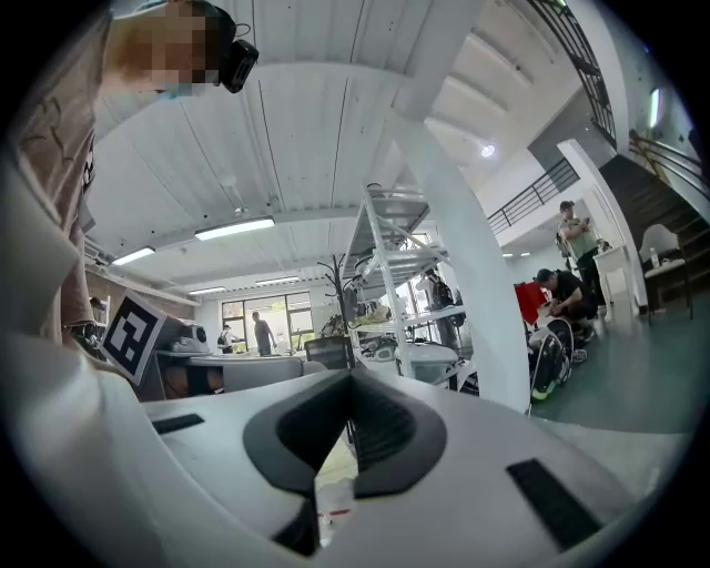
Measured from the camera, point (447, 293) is 254 cm away.
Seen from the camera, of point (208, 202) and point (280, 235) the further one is point (280, 235).
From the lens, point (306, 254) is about 366 cm away.
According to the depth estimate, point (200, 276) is 330 cm from the camera.
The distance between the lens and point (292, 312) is 471 cm.
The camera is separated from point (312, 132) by 122 cm.
